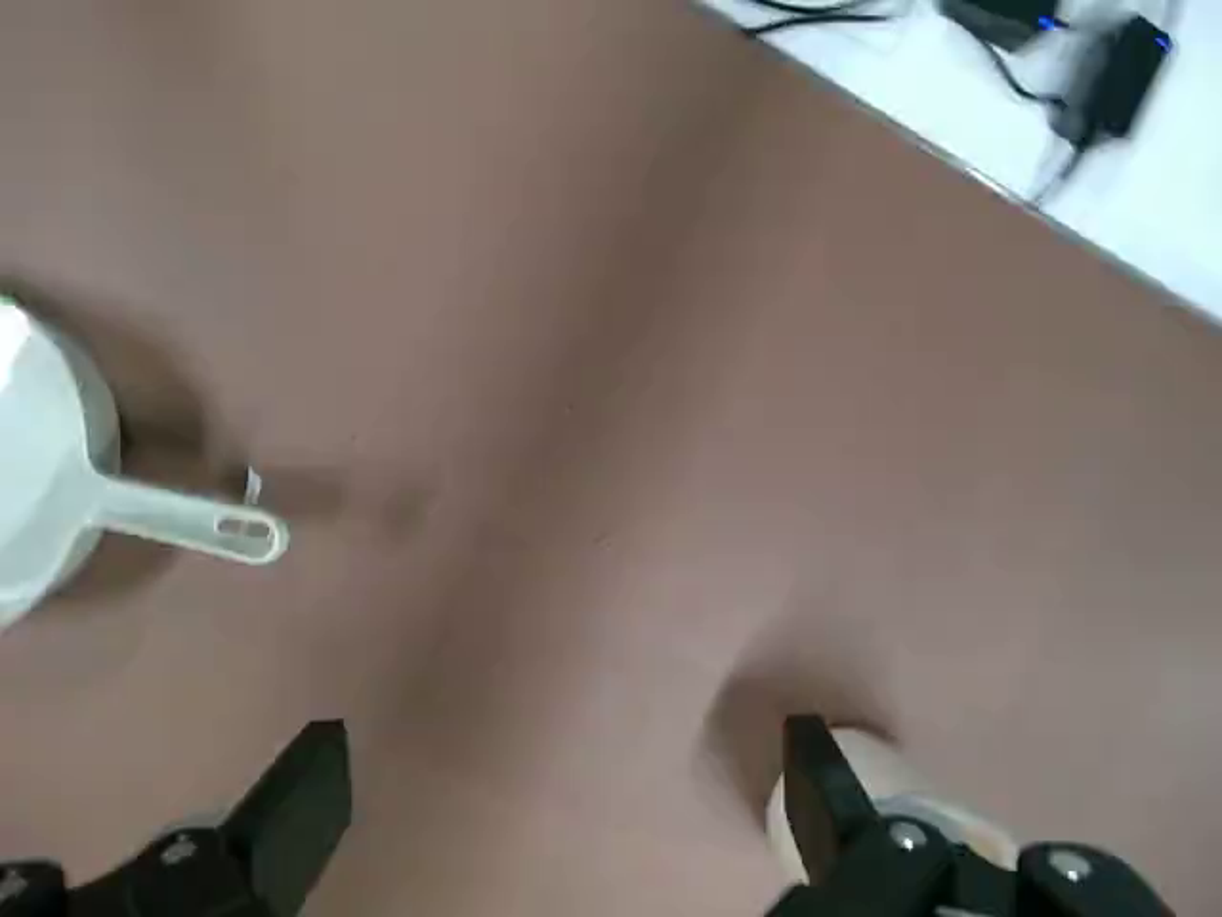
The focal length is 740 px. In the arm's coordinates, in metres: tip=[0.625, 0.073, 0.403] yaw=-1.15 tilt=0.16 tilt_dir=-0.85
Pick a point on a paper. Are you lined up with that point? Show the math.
Paper: pixel (251, 488)
Going straight down, the gripper lands at: (521, 501)
Error right in the image ≈ -0.189 m
Error up in the image ≈ 0.013 m
Image right, in the arm's axes = (cos(yaw), sin(yaw)) = (cos(-1.15), sin(-1.15)) = (0.408, -0.913)
Image up, in the arm's axes = (-sin(yaw), cos(yaw)) = (0.913, 0.408)
Move = error right × image right + error up × image up = -0.189 × (0.408, -0.913) + 0.013 × (0.913, 0.408) = (-0.065, 0.178) m
New position = tip + move = (0.625, 0.073) + (-0.065, 0.178) = (0.560, 0.251) m
Distance to move = √((-0.065)² + 0.178²) = 0.189 m
Lined up (within 0.02 m)? 0.189 ≥ 0.02, so no
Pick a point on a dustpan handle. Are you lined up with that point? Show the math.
Dustpan handle: pixel (182, 522)
Going straight down, the gripper lands at: (521, 501)
Error right in the image ≈ -0.230 m
Error up in the image ≈ -0.007 m
Image right, in the arm's axes = (cos(yaw), sin(yaw)) = (cos(-1.15), sin(-1.15)) = (0.408, -0.913)
Image up, in the arm's axes = (-sin(yaw), cos(yaw)) = (0.913, 0.408)
Move = error right × image right + error up × image up = -0.230 × (0.408, -0.913) + (-0.007) × (0.913, 0.408) = (-0.100, 0.207) m
New position = tip + move = (0.625, 0.073) + (-0.100, 0.207) = (0.525, 0.280) m
Distance to move = √((-0.100)² + 0.207²) = 0.230 m
Lined up (within 0.02 m)? 0.230 ≥ 0.02, so no
